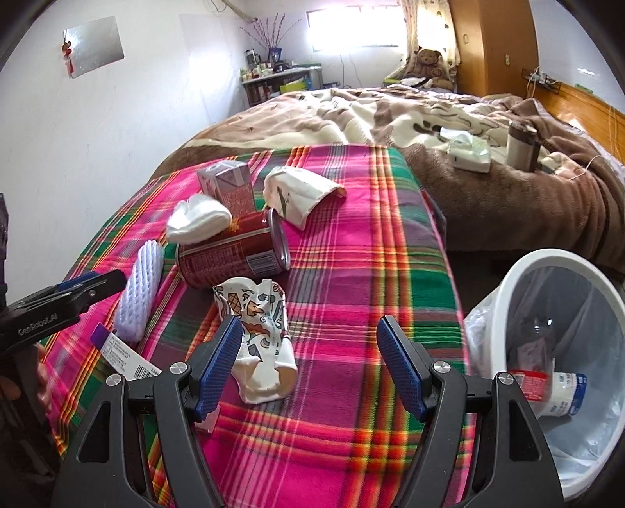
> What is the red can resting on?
a plaid cloth
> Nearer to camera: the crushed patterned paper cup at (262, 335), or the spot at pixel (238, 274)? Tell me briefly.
Closer: the crushed patterned paper cup at (262, 335)
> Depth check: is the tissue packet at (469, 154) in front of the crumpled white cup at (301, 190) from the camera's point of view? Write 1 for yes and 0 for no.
0
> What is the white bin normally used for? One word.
trash
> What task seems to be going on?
Grippers are being used to clear rubbish into a bin.
